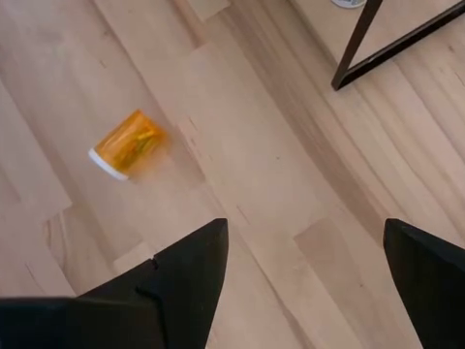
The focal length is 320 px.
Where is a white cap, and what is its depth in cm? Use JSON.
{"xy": [94, 156], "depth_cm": 30.9}
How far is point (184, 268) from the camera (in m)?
0.070
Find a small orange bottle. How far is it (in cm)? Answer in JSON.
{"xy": [138, 136], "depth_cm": 32.6}
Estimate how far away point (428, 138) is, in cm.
35.9
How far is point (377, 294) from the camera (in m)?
0.341
